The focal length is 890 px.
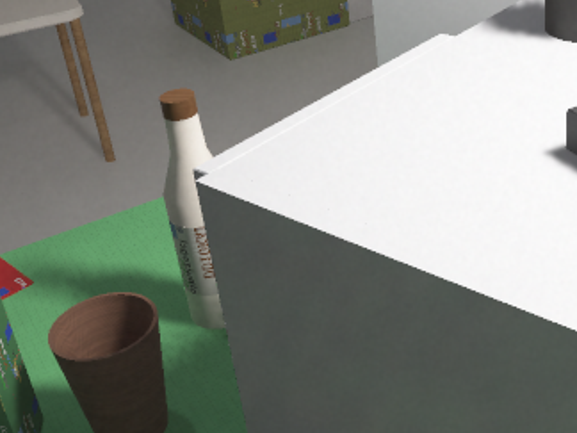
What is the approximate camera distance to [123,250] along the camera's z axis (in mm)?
1016

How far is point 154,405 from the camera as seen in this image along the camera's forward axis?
2.418ft

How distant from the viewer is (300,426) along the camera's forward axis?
575 millimetres

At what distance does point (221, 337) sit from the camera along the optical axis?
2.819 feet

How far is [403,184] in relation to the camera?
0.493 metres

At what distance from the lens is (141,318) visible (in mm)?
753

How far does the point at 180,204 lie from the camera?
80.2cm
